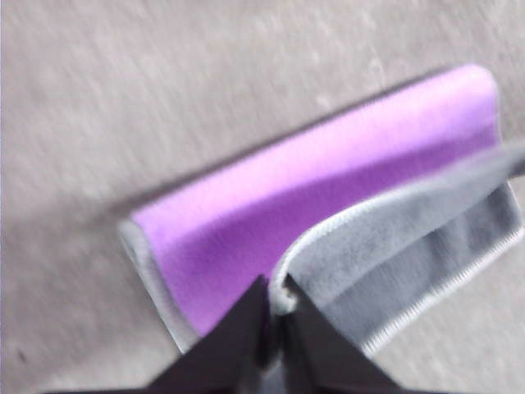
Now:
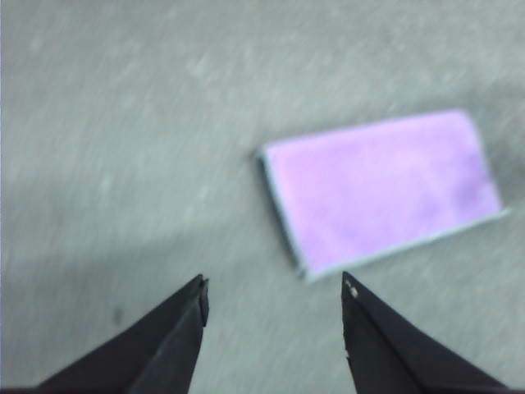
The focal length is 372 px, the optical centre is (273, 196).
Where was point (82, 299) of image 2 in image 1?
out of view
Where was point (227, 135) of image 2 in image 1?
[50, 185]
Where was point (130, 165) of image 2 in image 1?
out of view
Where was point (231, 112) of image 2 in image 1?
[52, 124]
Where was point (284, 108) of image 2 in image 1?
[174, 97]
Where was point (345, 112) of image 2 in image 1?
[294, 86]
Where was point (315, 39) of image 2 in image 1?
out of view
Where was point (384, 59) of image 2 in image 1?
out of view
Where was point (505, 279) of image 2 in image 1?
out of view
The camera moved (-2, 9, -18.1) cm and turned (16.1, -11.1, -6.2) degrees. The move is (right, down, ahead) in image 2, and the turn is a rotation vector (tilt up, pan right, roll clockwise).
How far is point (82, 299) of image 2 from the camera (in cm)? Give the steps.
Same point in image 1: out of view, so can't triangulate
Depth by eye ~ 26.9 cm
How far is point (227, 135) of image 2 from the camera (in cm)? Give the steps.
Same point in image 1: (50, 185)
Lens distortion: small
Corrected for the turn = (50, 185) rotated by (-16.1, 11.1, 6.2) degrees = (132, 269)
Disparity in y = 269 - 135 = 134 px
Pixels from centre = 269 - 196 = 73 px
Depth = (focal length * move down - pixels from centre * move ahead) / disparity = (372 * 9 - 73 * (-18.1)) / 134 = (3348 - (-1321.3)) / 134 = 4669.3 / 134 = 34.8 cm
